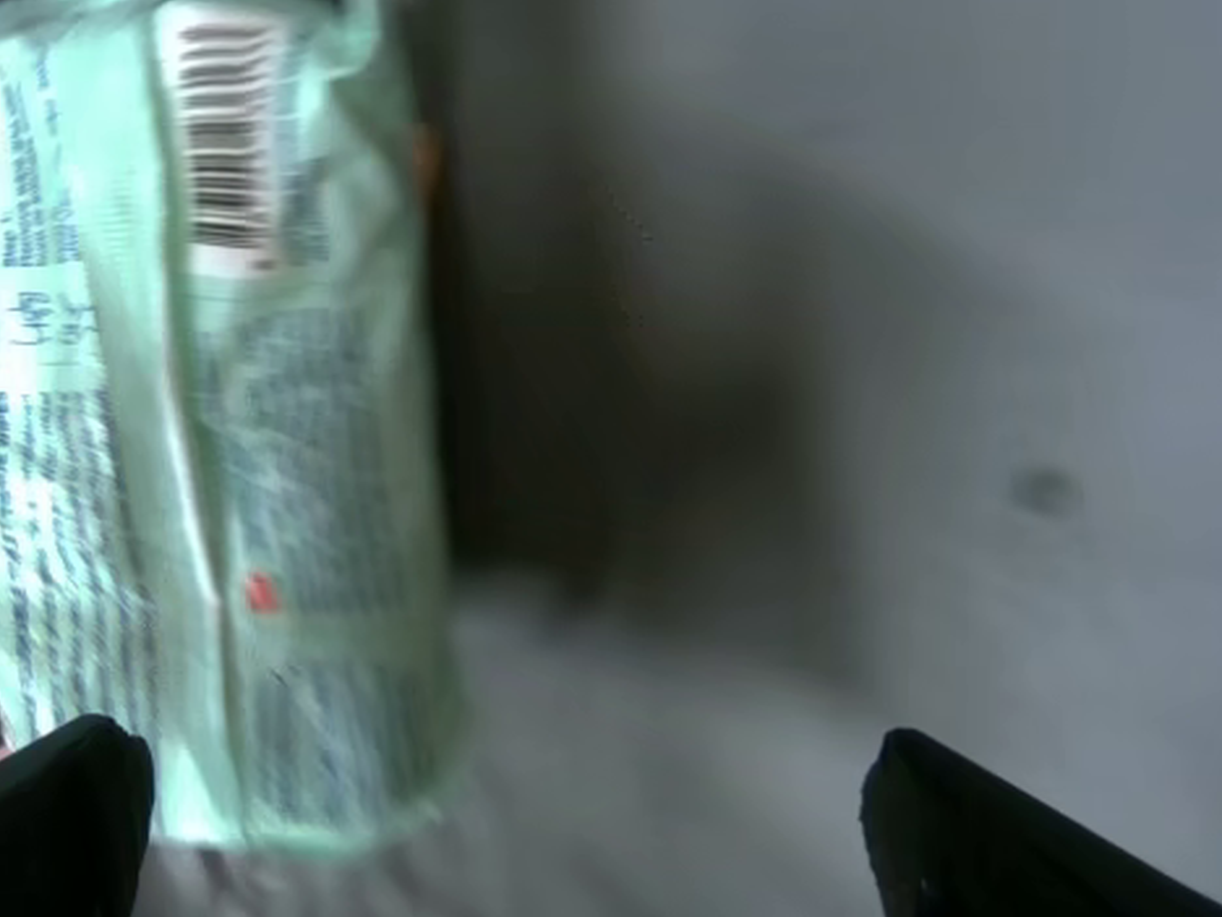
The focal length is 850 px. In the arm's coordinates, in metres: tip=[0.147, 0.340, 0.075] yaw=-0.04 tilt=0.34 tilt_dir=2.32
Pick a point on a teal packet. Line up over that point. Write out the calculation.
Teal packet: at (134, 194)
Going straight down, the gripper lands at: (570, 604)
Offset right in the image ≈ -0.045 m
Offset up in the image ≈ 0.063 m
Image right, in the arm's axes = (cos(yaw), sin(yaw)) = (cos(-0.04), sin(-0.04)) = (0.999, -0.040)
Image up, in the arm's axes = (-sin(yaw), cos(yaw)) = (0.040, 0.999)
Move = offset right × image right + offset up × image up = -0.045 × (0.999, -0.040) + 0.063 × (0.040, 0.999) = (-0.042, 0.065) m
Goal = tip + move = (0.147, 0.340) + (-0.042, 0.065) = (0.105, 0.405) m
Distance to move = √((-0.042)² + 0.065²) = 0.077 m
Lined up before moving (within 0.02 m)? 0.077 ≥ 0.02, so no
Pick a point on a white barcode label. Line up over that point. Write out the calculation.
White barcode label: at (220, 45)
Going straight down, the gripper lands at: (570, 604)
Offset right in the image ≈ -0.034 m
Offset up in the image ≈ 0.079 m
Image right, in the arm's axes = (cos(yaw), sin(yaw)) = (cos(-0.04), sin(-0.04)) = (0.999, -0.040)
Image up, in the arm's axes = (-sin(yaw), cos(yaw)) = (0.040, 0.999)
Move = offset right × image right + offset up × image up = -0.034 × (0.999, -0.040) + 0.079 × (0.040, 0.999) = (-0.031, 0.080) m
Goal = tip + move = (0.147, 0.340) + (-0.031, 0.080) = (0.116, 0.420) m
Distance to move = √((-0.031)² + 0.080²) = 0.086 m
Lined up before moving (within 0.02 m)? 0.086 ≥ 0.02, so no
